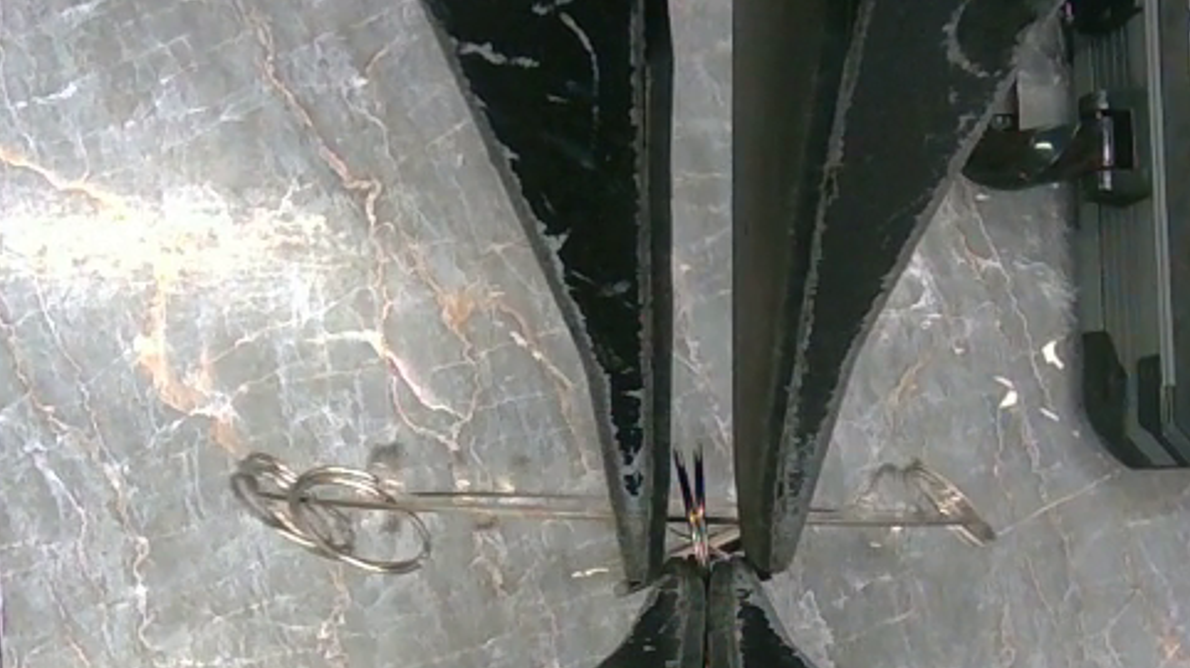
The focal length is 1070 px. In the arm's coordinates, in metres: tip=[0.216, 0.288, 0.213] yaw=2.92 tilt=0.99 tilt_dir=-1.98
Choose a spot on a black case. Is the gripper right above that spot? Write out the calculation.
Black case: at (1151, 280)
Where the gripper would land: (537, 554)
Error right in the image ~ 0.192 m
Error up in the image ~ 0.089 m
Image right, in the arm's axes = (cos(yaw), sin(yaw)) = (cos(2.92), sin(2.92)) = (-0.976, 0.220)
Image up, in the arm's axes = (-sin(yaw), cos(yaw)) = (-0.220, -0.976)
Move = error right * image right + error up * image up = 0.192 * (-0.976, 0.220) + 0.089 * (-0.220, -0.976) = (-0.207, -0.045) m
New position = tip + move = (0.216, 0.288) + (-0.207, -0.045) = (0.009, 0.243) m
Distance to move = sqrt((-0.207)**2 + (-0.045)**2) = 0.212 m
Lined up (within 0.02 m)? 0.212 >= 0.02, so no
